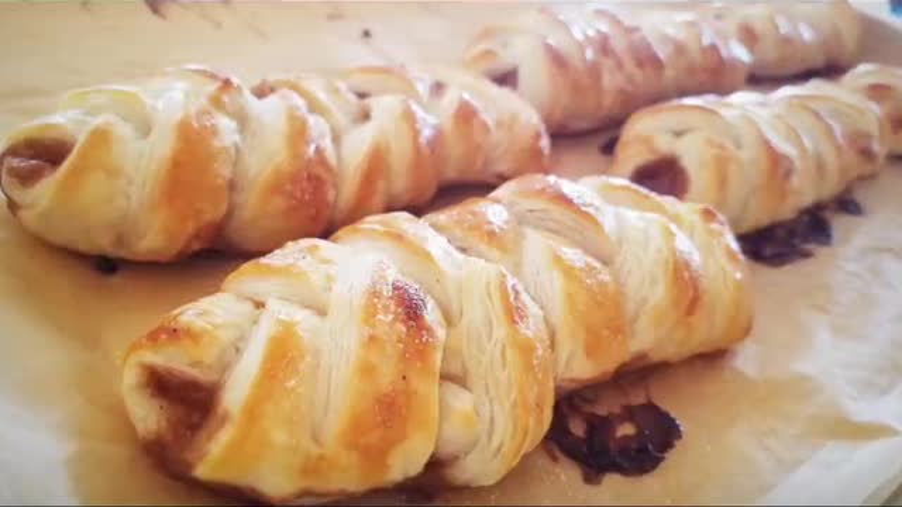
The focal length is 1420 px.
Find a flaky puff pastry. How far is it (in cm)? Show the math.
Pixel: (761, 145)
Edges: (609, 171), (897, 131)
Apparent span = √((897 - 609)² + (171 - 131)²) = 291 px
Actual span ≈ 9.3 cm
Distance = focal length × actual span / apparent span = 1420 × 9.3 / 291 = 45.4 cm
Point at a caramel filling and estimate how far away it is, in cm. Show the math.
Pixel: (663, 176)
Edges: (633, 172), (688, 182)
Apparent span = √((688 - 633)² + (182 - 172)²) = 56 px
Actual span ≈ 1.8 cm
Distance = focal length × actual span / apparent span = 1420 × 1.8 / 56 = 45.6 cm
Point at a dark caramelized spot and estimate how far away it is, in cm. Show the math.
Pixel: (613, 438)
Edges: (548, 435), (678, 440)
Apparent span = √((678 - 548)² + (440 - 435)²) = 130 px
Actual span ≈ 3.4 cm
Distance = focal length × actual span / apparent span = 1420 × 3.4 / 130 = 37.1 cm
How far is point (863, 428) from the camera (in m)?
0.385
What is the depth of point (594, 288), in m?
0.373
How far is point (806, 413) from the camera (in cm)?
39.0
